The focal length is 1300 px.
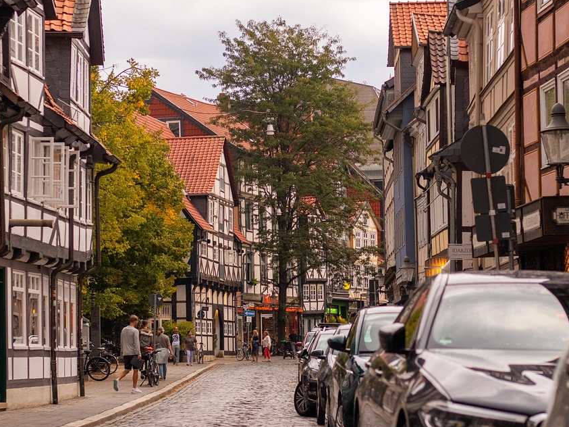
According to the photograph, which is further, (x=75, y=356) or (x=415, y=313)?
(x=75, y=356)

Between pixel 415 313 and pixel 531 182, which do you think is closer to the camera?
pixel 415 313

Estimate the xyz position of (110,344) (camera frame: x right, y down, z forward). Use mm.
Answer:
(-7374, 5559, 55268)

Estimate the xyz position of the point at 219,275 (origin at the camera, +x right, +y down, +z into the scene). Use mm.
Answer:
(-3857, 3639, 76884)

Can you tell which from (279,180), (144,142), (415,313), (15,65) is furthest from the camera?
(279,180)

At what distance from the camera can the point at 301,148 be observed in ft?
224

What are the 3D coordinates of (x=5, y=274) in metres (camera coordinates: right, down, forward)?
(-5.76, 1.26, 26.89)

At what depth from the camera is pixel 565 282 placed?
7557 mm

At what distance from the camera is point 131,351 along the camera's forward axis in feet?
106

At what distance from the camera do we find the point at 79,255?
33.5 metres

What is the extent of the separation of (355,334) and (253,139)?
54.8 metres

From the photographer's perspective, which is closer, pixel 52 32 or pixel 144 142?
pixel 52 32

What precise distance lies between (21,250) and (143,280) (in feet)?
71.3

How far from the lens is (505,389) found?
577cm

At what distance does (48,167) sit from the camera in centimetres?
2939

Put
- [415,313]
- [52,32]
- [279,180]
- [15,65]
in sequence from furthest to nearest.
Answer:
[279,180]
[52,32]
[15,65]
[415,313]

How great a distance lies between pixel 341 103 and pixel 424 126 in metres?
20.5

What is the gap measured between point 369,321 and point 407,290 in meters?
37.7

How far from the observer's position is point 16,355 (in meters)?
27.2

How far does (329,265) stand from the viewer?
222ft

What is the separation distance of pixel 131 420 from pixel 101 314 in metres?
28.1

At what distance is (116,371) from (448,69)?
15.1m

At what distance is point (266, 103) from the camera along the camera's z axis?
220ft
